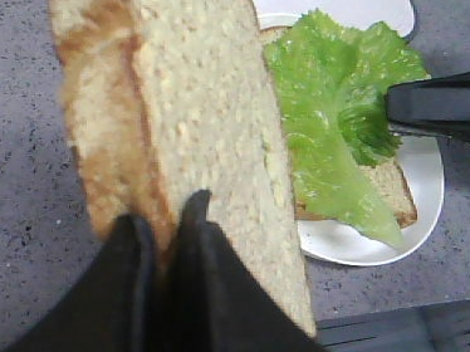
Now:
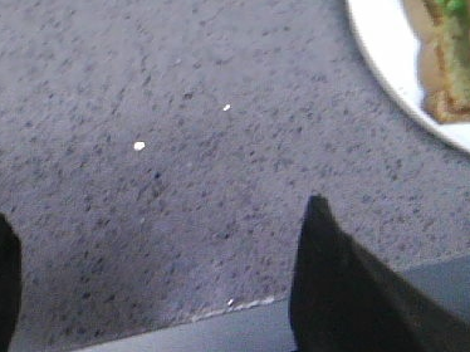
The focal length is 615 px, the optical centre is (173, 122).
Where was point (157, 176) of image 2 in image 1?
[32, 225]
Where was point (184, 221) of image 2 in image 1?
[50, 265]
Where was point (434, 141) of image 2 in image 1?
hidden
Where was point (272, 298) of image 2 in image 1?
hidden
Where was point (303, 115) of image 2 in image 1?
hidden
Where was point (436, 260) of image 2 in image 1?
hidden
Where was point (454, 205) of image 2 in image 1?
hidden
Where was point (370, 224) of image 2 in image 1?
hidden
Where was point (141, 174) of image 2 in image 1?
[18, 221]
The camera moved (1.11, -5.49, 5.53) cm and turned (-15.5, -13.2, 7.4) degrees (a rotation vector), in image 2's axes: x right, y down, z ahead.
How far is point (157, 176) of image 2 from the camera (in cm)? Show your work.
Same point in image 1: (32, 225)
Lens distortion: small
Without the rotation = (32, 225) rotated by (15.5, 13.2, -7.4) degrees = (180, 64)
Disparity in y = 64 − 176 = -112 px
Pixels from centre = 64 − 122 = -58 px
Depth = (focal length × move down − pixels from centre × move ahead) ÷ disparity = (615 × (-5.49) − (-58) × 5.53) ÷ (-112) = (-3376.35 − (-320.74)) ÷ (-112) = -3055.61 ÷ (-112) = 27.3 cm
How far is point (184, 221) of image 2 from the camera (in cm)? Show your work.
Same point in image 1: (50, 265)
Lens distortion: small
Without the rotation = (50, 265) rotated by (15.5, 13.2, -7.4) degrees = (203, 100)
Disparity in y = 100 − 221 = -121 px
Pixels from centre = 100 − 122 = -22 px
Depth = (focal length × move down − pixels from centre × move ahead) ÷ disparity = (615 × (-5.49) − (-22) × 5.53) ÷ (-121) = (-3376.35 − (-121.66)) ÷ (-121) = -3254.69 ÷ (-121) = 26.9 cm
